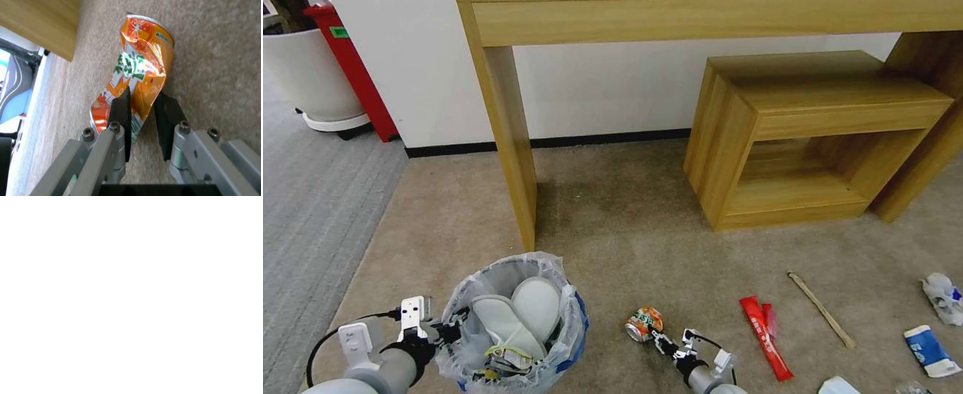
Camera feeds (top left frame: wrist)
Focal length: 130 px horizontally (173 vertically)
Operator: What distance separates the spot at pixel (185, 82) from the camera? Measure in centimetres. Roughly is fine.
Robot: ~13 cm.
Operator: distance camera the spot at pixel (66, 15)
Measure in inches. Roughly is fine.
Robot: ~23 in.
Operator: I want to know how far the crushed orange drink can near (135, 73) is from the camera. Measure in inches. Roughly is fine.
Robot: ~5 in.
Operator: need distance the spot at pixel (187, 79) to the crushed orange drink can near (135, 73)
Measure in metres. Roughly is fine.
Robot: ~0.05 m.
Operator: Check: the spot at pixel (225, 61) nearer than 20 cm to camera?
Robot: Yep.
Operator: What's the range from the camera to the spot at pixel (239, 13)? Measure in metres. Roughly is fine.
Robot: ~0.10 m.
